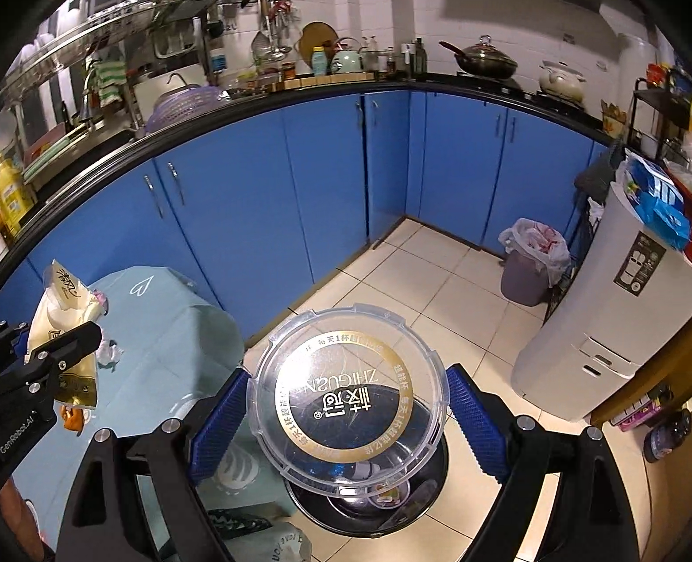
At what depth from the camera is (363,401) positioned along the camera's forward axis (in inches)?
3.99

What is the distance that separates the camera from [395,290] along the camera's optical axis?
44.88 inches

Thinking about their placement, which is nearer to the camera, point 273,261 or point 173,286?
point 173,286

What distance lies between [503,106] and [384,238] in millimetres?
889

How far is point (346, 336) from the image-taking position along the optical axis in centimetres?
11.6

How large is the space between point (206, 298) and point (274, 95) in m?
0.618

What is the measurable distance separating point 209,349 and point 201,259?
17.99 inches

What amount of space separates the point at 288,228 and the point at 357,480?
856 mm

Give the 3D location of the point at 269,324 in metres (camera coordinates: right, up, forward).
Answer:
(-0.292, -0.163, 1.002)

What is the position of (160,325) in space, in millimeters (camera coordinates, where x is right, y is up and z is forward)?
(-243, -55, 295)

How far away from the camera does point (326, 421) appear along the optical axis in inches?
3.83

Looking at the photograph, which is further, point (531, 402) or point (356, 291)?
point (356, 291)

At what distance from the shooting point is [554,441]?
0.055m

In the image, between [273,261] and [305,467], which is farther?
[273,261]

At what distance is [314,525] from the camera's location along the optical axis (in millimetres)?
515

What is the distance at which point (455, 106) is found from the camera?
3.026 feet

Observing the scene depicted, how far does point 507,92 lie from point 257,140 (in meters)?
1.063

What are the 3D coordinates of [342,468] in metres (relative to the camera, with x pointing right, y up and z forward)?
(-0.002, -0.073, 0.088)

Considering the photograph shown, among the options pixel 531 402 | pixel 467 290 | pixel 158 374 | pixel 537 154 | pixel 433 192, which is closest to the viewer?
pixel 158 374

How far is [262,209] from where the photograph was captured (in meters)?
0.761

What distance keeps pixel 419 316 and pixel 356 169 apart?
627mm

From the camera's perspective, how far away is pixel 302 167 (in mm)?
804

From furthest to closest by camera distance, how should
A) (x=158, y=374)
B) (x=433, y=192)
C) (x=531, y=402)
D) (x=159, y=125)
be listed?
(x=433, y=192), (x=531, y=402), (x=159, y=125), (x=158, y=374)
